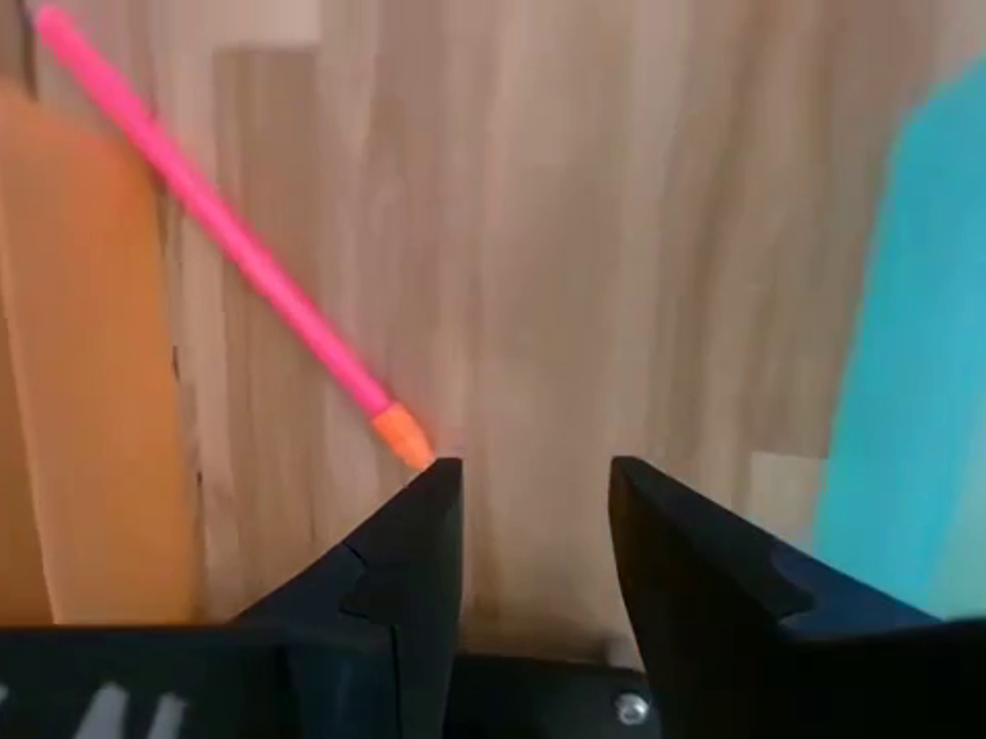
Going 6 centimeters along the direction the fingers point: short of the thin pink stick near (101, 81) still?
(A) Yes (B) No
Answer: A
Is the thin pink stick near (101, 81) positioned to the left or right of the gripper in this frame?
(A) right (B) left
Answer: B
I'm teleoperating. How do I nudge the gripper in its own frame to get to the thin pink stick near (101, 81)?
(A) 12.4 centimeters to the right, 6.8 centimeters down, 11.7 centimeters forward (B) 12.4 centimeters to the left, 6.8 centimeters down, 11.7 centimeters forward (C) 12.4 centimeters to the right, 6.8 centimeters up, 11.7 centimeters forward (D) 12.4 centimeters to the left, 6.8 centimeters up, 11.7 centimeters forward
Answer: D
